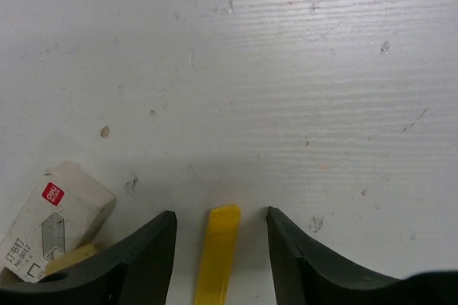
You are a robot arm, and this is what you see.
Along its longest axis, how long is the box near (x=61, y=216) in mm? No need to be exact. I'd put the box near (x=61, y=216) at 57 mm.
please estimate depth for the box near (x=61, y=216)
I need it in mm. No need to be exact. The camera is 138 mm from the box near (x=61, y=216).
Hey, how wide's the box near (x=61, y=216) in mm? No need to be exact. About 30 mm across.
